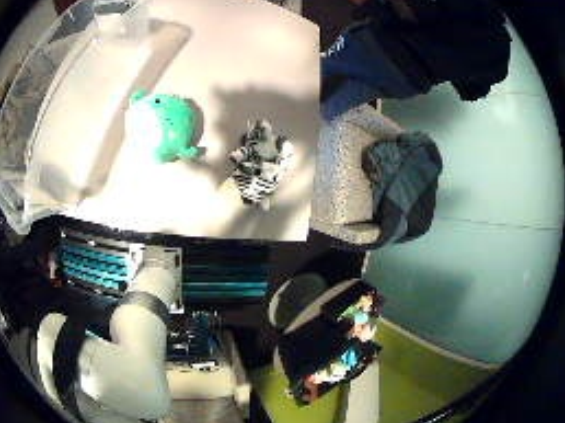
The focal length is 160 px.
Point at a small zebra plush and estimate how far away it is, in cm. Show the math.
Position in the image: (261, 163)
Opposite edges: (241, 196), (274, 136)
Span in pixels = √((274 − 241)² + (196 − 136)²) = 68 px
Physical span ≈ 14.1 cm
Distance from the camera = focal length × physical span ÷ span in pixels = 160 × 14.1 ÷ 68 = 33.2 cm
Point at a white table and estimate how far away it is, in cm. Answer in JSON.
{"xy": [244, 49], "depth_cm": 34.8}
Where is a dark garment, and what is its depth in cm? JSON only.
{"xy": [408, 180], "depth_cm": 89.9}
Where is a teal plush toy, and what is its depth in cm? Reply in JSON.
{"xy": [171, 123], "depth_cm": 23.3}
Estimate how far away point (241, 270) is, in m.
0.413
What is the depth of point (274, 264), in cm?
127.0
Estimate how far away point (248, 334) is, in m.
1.204
